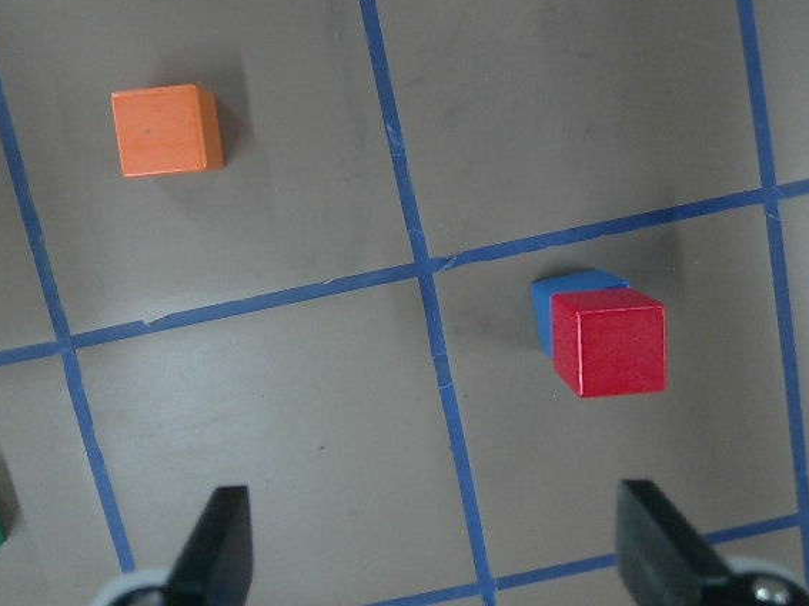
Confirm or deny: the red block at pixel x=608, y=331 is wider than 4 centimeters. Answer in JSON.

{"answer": true}

